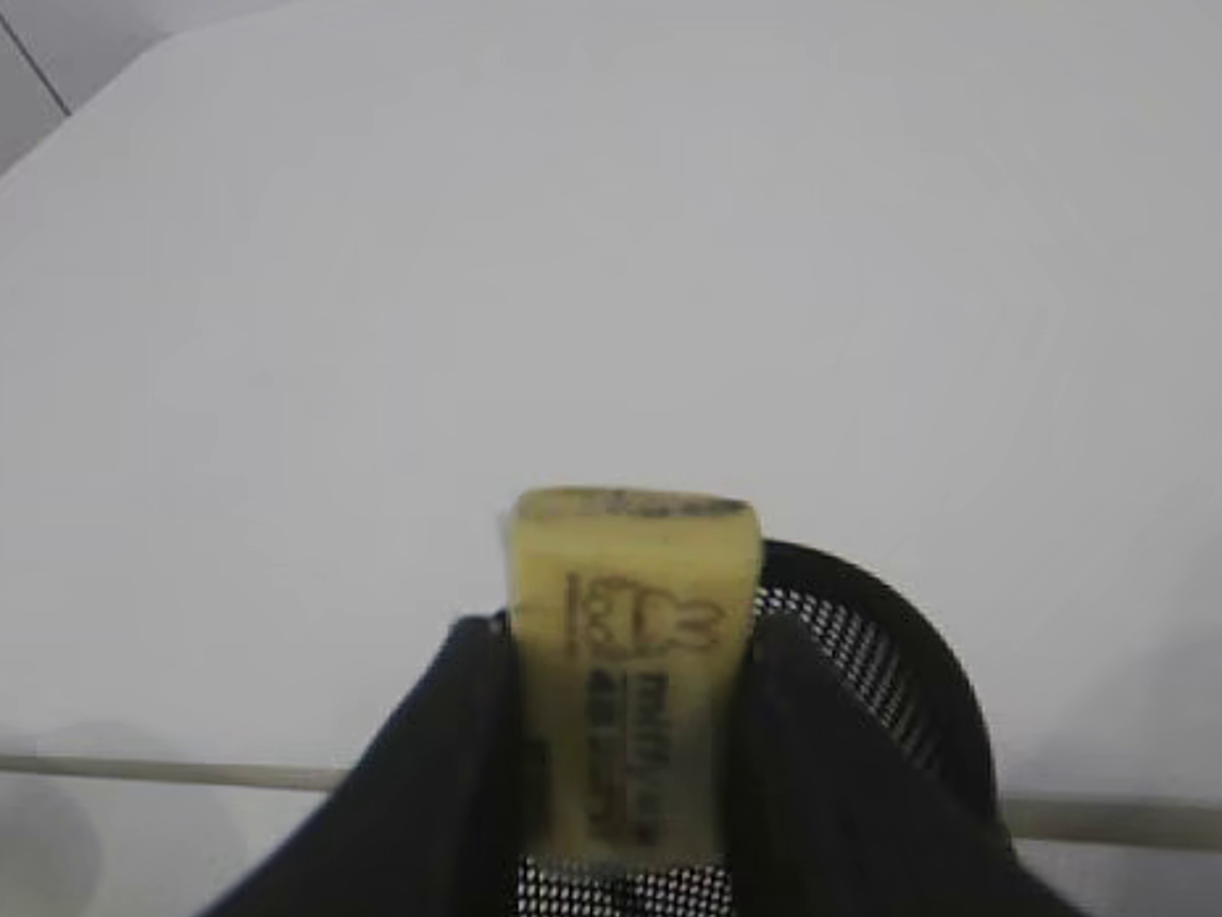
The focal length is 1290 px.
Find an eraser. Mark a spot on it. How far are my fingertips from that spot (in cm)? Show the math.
Where the fingertips would meet: pixel (620, 652), depth ≈ 12.1 cm
Eraser: pixel (633, 654), depth ≈ 10.6 cm
Forward = object depth - fingertip depth = 10.6 - 12.1 = -1.5 cm
Right of the fingertips ≈ 0.1 cm
Down from the fingertips ≈ -0.3 cm
Straight-line distance = √(forward² + right² + down²) = √((-1.5)² + 0.1² + (-0.3)²) = 1.5 cm
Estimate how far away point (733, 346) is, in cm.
39.7
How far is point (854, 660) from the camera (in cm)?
16.7
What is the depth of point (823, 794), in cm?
8.5
